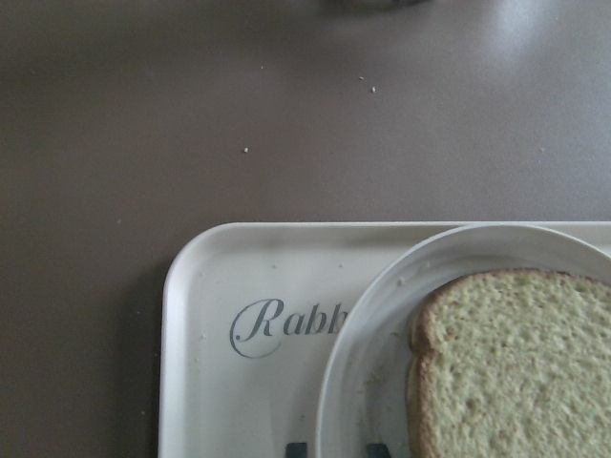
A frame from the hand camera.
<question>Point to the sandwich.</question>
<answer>516,373</answer>
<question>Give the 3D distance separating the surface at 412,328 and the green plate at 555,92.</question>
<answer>I'd need a view that shows the green plate, and this one doesn't.</answer>
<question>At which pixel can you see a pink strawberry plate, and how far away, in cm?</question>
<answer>This photo doesn't show any pink strawberry plate.</answer>
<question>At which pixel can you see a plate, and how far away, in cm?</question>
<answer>372,363, 20.9 cm</answer>
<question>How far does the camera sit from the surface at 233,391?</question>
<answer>20.4 cm</answer>
